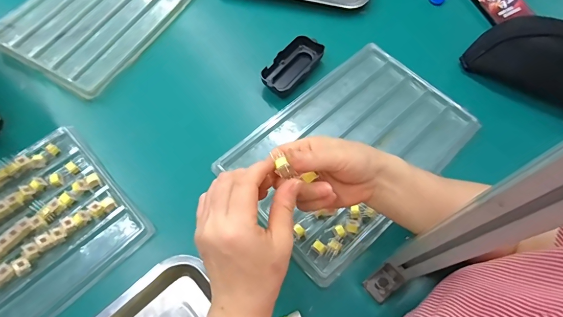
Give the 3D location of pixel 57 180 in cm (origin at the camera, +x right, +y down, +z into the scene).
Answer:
(-28.4, 2.8, 43.8)

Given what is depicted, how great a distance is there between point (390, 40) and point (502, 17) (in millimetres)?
191

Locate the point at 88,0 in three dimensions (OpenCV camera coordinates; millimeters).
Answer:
(-336, -275, 598)

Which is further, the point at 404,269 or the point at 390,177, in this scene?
the point at 404,269

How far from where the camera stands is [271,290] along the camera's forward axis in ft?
0.802

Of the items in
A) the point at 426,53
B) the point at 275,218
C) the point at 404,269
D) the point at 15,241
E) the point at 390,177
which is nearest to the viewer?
the point at 275,218

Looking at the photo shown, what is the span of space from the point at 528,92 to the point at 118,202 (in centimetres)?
58.7

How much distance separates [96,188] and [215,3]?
380 millimetres

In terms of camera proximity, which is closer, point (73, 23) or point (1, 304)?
point (1, 304)

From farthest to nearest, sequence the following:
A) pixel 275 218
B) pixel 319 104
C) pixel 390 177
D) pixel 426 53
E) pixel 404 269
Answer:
pixel 426 53 > pixel 319 104 > pixel 404 269 > pixel 390 177 > pixel 275 218

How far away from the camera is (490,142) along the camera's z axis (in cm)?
54.1

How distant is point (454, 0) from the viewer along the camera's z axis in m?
0.607

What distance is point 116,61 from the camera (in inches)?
21.67

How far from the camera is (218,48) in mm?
656

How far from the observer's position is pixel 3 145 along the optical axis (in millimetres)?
497

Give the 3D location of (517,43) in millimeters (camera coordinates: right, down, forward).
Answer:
(322, -157, 470)

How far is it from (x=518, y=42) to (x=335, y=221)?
0.353 metres

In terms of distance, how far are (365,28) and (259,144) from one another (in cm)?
28.5

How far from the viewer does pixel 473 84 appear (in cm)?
53.3

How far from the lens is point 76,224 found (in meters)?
0.409

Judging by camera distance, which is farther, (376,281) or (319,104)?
(319,104)

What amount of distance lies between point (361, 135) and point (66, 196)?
397mm

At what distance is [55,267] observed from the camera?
384 mm
